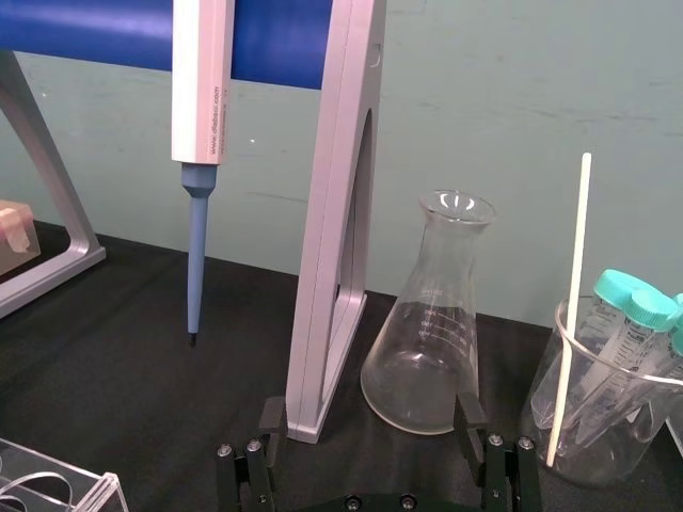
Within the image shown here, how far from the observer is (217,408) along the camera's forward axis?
0.288 meters

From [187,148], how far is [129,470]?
0.617ft

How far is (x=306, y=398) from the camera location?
25.7cm

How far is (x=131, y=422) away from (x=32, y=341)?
127mm

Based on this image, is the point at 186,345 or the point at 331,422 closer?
the point at 331,422

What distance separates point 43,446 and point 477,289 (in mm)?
581

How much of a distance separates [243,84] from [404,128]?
25.5 cm

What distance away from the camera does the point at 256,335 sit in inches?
14.03

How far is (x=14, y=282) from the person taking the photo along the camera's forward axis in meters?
0.362

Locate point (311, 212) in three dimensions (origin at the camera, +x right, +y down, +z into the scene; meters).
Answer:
(-0.019, -0.027, 0.228)

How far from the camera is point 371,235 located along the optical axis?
67.4 centimetres

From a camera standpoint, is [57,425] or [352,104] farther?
[57,425]

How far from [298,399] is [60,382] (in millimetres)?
176

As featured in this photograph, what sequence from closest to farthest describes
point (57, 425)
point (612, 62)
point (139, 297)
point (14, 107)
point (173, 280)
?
point (57, 425) → point (14, 107) → point (139, 297) → point (173, 280) → point (612, 62)

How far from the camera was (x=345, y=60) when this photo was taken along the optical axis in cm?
20.6

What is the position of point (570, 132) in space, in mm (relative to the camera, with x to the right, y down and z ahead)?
(289, -167, 536)

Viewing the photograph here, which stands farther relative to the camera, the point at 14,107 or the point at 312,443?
the point at 14,107

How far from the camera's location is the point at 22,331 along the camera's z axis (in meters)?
0.335

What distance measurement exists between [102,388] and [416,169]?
0.475 meters

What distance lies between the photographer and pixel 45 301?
1.211ft

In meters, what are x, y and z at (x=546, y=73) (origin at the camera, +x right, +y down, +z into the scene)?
(0.247, -0.233, 0.512)

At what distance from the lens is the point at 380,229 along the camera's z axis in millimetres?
668

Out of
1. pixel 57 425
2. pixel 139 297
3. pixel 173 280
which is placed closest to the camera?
pixel 57 425
